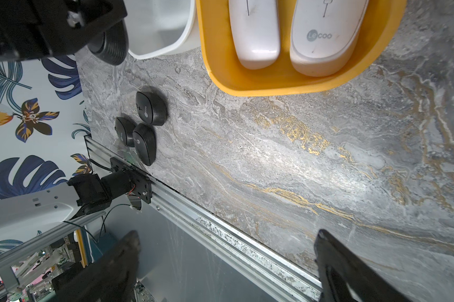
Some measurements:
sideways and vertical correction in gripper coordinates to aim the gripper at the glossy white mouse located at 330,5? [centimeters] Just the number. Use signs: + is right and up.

[8.2, 11.5]

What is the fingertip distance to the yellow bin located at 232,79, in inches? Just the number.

6.1

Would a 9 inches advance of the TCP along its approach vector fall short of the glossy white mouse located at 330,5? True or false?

false

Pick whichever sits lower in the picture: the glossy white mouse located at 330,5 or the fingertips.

the fingertips

